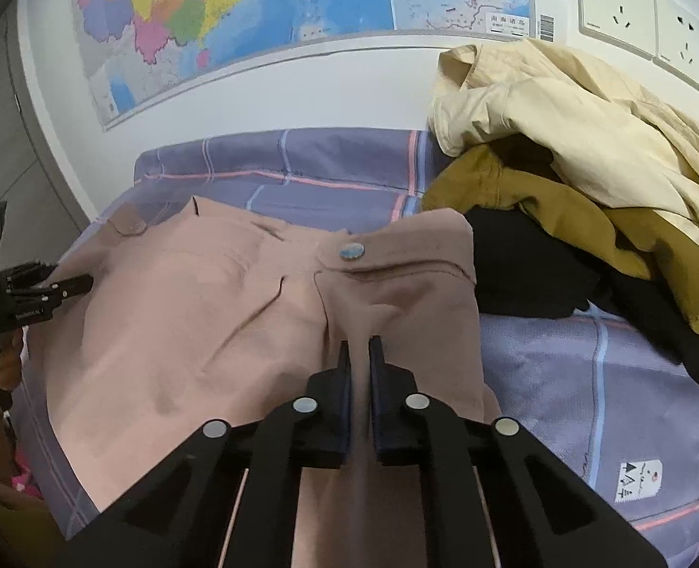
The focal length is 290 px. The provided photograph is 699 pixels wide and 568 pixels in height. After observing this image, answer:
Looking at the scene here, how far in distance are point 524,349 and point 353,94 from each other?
27.5 cm

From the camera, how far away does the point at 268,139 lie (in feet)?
1.07

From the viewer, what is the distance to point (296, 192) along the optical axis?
0.31 meters

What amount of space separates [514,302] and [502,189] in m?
0.07

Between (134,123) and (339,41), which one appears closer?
(339,41)

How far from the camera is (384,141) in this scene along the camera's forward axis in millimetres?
272

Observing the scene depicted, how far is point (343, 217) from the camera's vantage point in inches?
10.62

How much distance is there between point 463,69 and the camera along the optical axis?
0.591 ft

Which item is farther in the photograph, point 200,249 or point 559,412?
point 200,249

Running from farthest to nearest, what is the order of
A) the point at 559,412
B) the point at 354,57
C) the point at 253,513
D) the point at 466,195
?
the point at 354,57 > the point at 466,195 > the point at 559,412 > the point at 253,513

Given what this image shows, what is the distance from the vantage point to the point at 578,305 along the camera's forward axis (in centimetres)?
14.4

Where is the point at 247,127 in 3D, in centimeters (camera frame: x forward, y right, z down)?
(33.4, -13.8, -20.9)

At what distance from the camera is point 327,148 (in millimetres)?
300

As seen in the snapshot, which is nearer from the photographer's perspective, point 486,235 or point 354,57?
point 486,235

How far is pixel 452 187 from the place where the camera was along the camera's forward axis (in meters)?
0.17

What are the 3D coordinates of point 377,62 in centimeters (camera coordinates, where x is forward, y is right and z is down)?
(21.8, 2.6, -21.1)

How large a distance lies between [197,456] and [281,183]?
323 mm

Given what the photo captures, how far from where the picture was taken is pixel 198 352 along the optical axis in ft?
0.48

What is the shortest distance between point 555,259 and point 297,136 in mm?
296

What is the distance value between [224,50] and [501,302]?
40.4 cm

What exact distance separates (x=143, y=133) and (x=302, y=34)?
0.43 m

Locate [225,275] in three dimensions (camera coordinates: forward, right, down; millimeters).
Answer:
(179, -82, -5)

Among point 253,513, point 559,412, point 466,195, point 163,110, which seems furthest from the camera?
point 163,110
